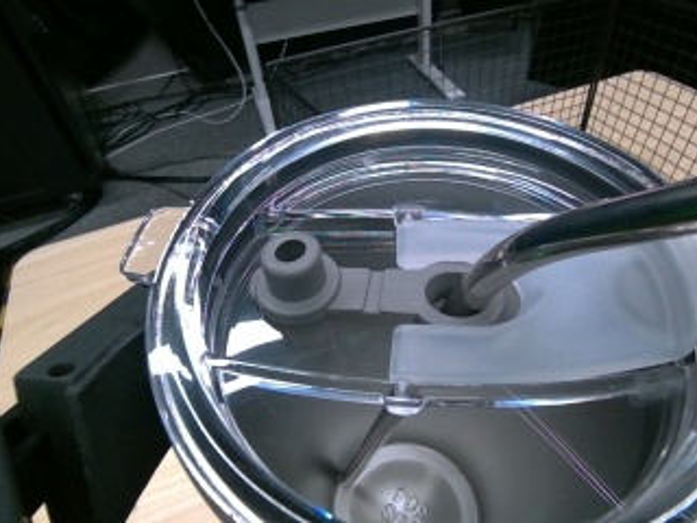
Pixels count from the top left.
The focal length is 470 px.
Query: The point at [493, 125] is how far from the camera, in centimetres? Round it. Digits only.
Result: 11
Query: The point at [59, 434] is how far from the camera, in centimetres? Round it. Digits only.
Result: 7
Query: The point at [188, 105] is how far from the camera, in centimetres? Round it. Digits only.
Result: 214
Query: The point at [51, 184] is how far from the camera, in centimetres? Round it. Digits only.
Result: 156
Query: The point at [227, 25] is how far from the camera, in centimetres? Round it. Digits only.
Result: 193
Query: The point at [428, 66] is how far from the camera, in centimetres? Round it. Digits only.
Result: 207
